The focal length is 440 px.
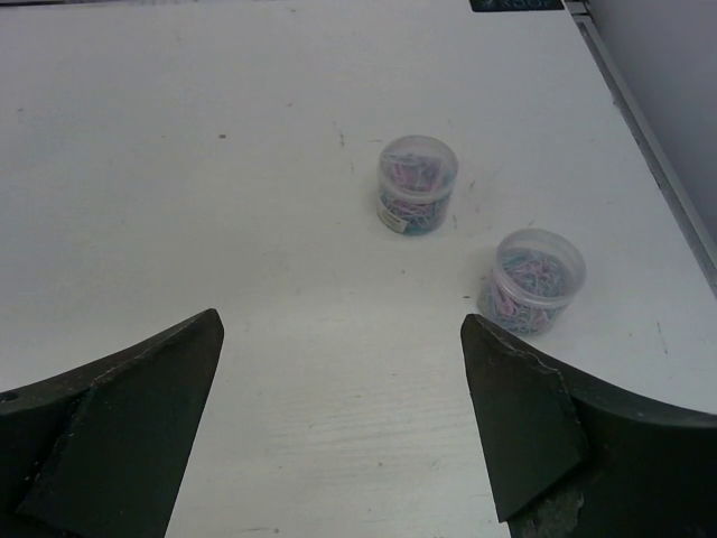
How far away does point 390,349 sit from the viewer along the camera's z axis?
0.314 meters

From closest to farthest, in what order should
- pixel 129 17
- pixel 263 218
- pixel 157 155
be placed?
pixel 263 218 → pixel 157 155 → pixel 129 17

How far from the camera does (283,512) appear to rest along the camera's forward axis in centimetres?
26.5

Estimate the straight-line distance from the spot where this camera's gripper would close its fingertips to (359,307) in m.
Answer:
0.180

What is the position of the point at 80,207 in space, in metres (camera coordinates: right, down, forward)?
(-0.239, -0.058, 0.372)

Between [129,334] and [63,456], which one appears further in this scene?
[129,334]

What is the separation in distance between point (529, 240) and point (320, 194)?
0.175m

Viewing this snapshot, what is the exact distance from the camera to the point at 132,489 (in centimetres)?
9.3

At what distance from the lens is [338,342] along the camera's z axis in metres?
0.316

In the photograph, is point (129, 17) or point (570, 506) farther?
point (129, 17)

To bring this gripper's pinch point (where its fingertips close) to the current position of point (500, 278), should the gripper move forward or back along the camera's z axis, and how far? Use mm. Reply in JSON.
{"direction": "forward", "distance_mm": 137}

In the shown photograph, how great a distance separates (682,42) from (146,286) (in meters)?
0.537

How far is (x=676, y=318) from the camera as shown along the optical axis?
1.065 ft

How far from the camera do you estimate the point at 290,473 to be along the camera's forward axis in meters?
0.275

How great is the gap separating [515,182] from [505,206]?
0.030 metres

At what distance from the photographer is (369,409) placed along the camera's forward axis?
294 millimetres

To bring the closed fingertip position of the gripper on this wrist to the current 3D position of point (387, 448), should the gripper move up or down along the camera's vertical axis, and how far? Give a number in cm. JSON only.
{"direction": "down", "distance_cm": 9.5}

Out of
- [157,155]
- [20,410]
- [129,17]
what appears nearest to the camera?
[20,410]

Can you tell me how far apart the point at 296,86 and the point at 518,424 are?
1.388ft

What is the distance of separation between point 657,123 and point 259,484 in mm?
508

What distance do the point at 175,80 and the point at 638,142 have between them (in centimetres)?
46.3

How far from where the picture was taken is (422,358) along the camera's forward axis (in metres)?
0.311

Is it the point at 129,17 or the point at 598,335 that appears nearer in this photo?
the point at 598,335

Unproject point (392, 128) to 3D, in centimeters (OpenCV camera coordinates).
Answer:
(3.2, -14.0, 41.6)

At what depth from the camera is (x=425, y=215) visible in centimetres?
33.7

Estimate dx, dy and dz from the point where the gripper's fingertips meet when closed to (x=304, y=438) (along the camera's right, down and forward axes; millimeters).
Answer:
(-29, 90, 135)

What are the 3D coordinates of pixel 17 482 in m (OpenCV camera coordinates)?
(-0.049, 0.029, 0.062)
